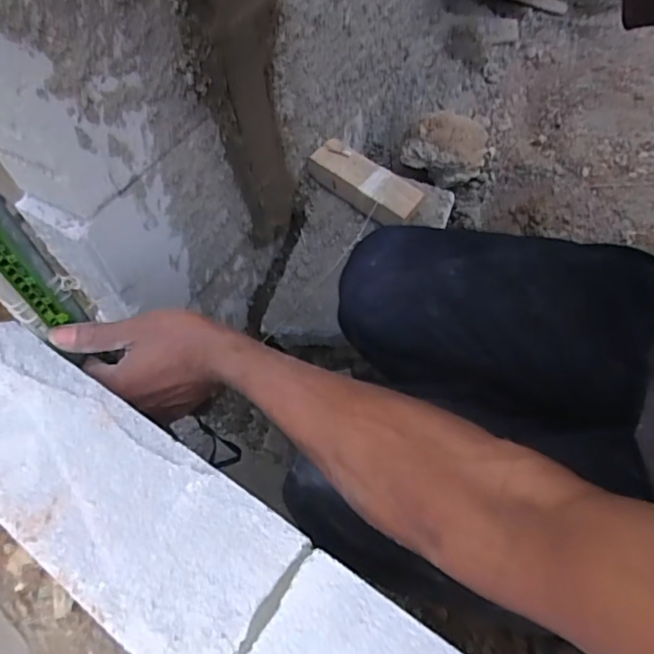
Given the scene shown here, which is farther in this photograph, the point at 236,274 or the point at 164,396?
the point at 236,274

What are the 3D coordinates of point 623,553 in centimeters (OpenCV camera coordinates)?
(12.0, 9.0, 22.7)

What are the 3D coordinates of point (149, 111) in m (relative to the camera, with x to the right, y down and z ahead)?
(-0.168, -0.205, 0.493)

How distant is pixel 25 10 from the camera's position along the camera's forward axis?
1.185 feet

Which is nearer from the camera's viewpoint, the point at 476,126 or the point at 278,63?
the point at 278,63

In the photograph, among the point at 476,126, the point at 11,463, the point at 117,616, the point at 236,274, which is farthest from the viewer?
the point at 476,126

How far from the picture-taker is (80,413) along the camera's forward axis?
0.381 meters

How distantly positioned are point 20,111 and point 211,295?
36.5 cm

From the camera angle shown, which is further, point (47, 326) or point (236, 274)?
point (236, 274)

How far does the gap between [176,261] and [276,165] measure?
185mm

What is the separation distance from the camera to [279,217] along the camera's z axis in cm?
73.7

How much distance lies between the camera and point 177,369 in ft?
1.433

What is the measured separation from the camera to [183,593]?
0.317 meters

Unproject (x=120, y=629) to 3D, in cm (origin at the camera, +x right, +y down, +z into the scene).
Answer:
(-11.2, 16.2, 31.1)

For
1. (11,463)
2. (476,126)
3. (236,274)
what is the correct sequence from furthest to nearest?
(476,126)
(236,274)
(11,463)

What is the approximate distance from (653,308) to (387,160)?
0.571 metres

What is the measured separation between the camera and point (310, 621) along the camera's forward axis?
1.002 feet

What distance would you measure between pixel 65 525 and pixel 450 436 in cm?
24.0

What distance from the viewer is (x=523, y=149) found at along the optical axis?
2.686ft

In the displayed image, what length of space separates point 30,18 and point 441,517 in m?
0.427

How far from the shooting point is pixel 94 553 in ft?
1.090

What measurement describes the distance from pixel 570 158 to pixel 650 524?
67.5cm

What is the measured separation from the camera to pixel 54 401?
388 mm
